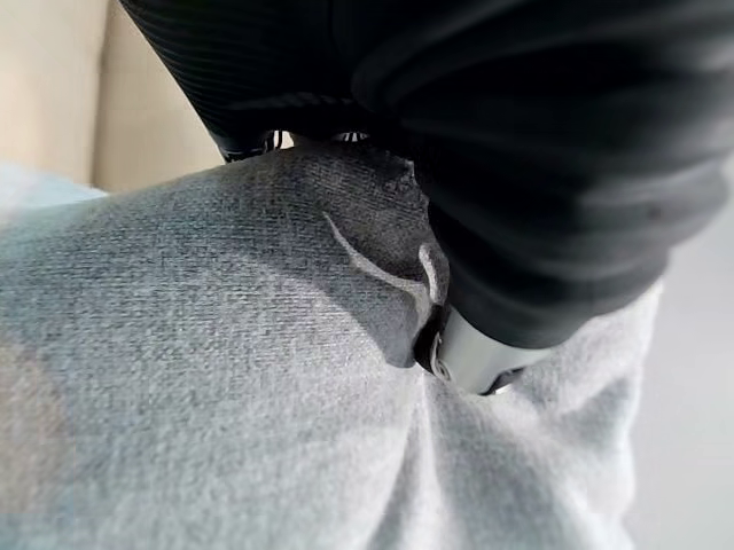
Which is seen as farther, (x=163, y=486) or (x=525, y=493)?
(x=525, y=493)

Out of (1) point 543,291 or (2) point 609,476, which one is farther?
(2) point 609,476

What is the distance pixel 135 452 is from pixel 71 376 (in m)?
0.02

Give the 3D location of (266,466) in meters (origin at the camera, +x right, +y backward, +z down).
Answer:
(-0.025, -0.083, 0.040)

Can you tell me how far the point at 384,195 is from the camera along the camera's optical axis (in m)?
0.09

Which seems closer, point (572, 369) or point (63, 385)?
point (63, 385)

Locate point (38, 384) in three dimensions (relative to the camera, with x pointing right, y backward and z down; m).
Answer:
(-0.075, -0.080, 0.020)

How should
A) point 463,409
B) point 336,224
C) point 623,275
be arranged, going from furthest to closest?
point 463,409, point 336,224, point 623,275

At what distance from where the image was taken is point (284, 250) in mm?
79

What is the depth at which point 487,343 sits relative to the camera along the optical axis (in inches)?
3.02

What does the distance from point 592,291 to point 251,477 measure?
3.21 inches

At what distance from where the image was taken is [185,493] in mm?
81

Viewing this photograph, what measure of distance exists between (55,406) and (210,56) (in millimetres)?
83

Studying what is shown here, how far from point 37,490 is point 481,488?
106 millimetres

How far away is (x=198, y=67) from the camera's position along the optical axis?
7.8 centimetres

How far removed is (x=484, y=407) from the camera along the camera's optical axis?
4.14 inches

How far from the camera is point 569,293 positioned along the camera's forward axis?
0.06 meters

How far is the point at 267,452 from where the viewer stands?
0.08 meters

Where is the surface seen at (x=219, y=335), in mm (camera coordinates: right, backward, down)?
(-33, -75, 8)

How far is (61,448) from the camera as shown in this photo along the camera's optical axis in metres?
0.08

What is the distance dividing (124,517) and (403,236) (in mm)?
87

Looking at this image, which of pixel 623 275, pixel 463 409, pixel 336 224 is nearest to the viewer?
pixel 623 275

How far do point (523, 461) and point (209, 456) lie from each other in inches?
3.28
